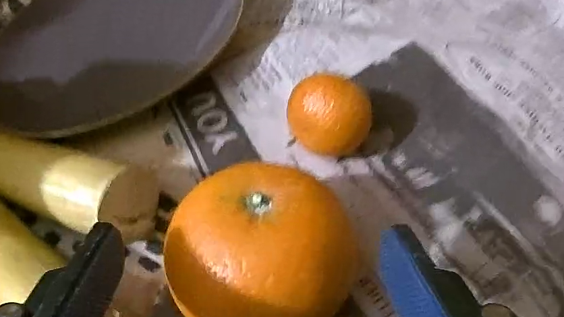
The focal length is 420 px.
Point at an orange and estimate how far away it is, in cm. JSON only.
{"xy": [259, 247], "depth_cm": 11.4}
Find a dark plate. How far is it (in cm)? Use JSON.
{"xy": [113, 40], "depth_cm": 27.5}
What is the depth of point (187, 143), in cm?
20.3
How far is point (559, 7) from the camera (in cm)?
24.0
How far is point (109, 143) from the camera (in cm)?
21.1
